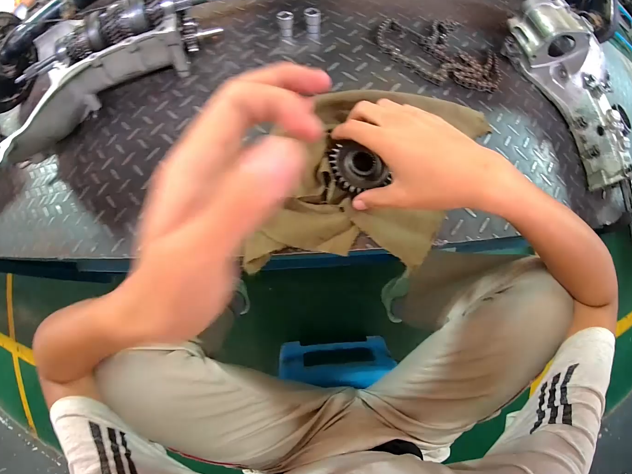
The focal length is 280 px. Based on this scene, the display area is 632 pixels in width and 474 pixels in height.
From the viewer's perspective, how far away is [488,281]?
0.338 metres

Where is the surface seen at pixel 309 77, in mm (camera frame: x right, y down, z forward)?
(-2, -82, 130)

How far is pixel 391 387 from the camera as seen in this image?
1.480ft

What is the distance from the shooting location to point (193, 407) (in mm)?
285

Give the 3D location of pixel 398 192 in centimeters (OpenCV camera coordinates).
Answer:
(7.2, -3.8, 24.1)

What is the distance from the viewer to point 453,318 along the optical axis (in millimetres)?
369

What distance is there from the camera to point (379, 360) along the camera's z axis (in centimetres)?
71.7

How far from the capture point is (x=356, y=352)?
77.3cm

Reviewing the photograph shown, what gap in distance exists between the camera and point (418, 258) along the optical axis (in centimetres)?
28.2

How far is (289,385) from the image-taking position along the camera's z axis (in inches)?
17.69

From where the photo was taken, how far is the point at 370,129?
0.794 ft
